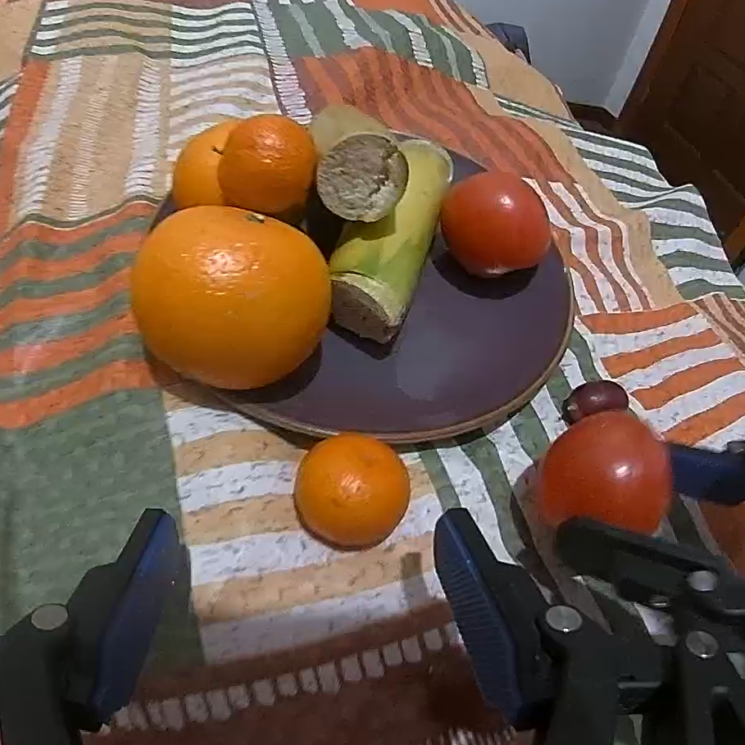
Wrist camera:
1. Hauling the small orange located at (350, 488) over to the tomato located at (492, 217), which side of the small orange located at (350, 488) is the trailing side, right or left?
left
2. To put the small orange located at (350, 488) on the opposite side of the tomato located at (492, 217) in the camera's view, should it be moved left or right?
right
